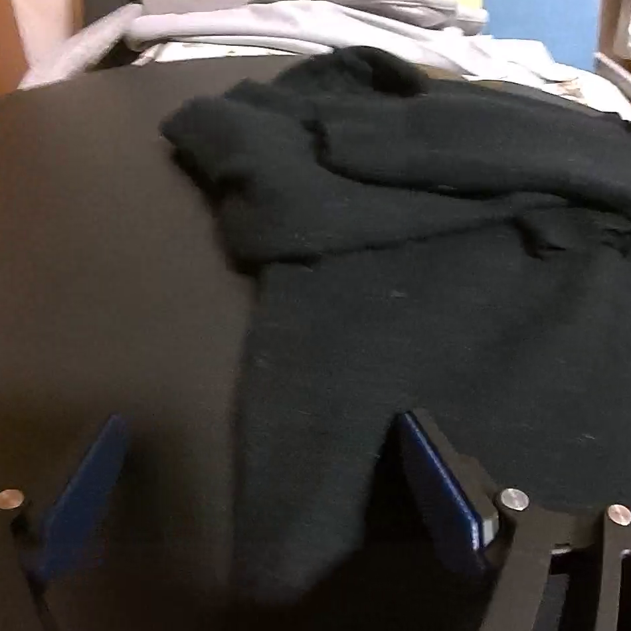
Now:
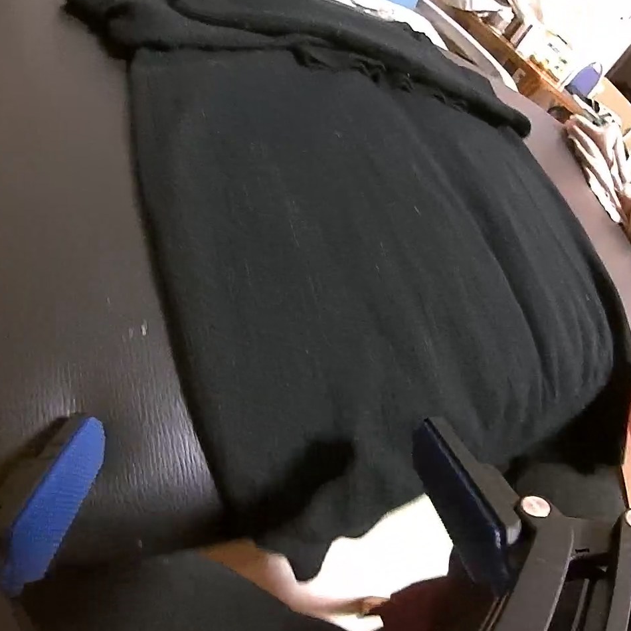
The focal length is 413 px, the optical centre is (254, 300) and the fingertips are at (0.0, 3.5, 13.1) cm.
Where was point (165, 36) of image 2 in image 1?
[308, 238]
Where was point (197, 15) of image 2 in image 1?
[361, 174]
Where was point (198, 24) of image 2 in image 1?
[364, 191]
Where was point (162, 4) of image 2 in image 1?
[304, 158]
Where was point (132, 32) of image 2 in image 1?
[254, 232]
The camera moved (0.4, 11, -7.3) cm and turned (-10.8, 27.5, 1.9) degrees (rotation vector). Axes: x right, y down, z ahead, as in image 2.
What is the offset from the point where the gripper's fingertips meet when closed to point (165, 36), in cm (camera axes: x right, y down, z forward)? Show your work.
Match in image 1: (308, 238)
Lens distortion: too large to triangulate
Estimated depth ≈ 21.3 cm
Right of the camera ≈ -5.5 cm
Down from the camera ≈ -16.3 cm
Offset = (right, down, depth) - fingertips = (-5.5, -16.3, 21.3) - (0.0, 3.5, 13.1) = (-5.5, -19.8, 8.2) cm
Between the fingers? no
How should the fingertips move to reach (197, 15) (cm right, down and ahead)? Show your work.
Match in image 1: (361, 174)
Lens distortion: too large to triangulate
Estimated depth ≈ 23.2 cm
Right of the camera ≈ -3.9 cm
Down from the camera ≈ -19.6 cm
Offset = (right, down, depth) - fingertips = (-3.9, -19.6, 23.2) - (0.0, 3.5, 13.1) = (-3.9, -23.1, 10.1) cm
Between the fingers? no
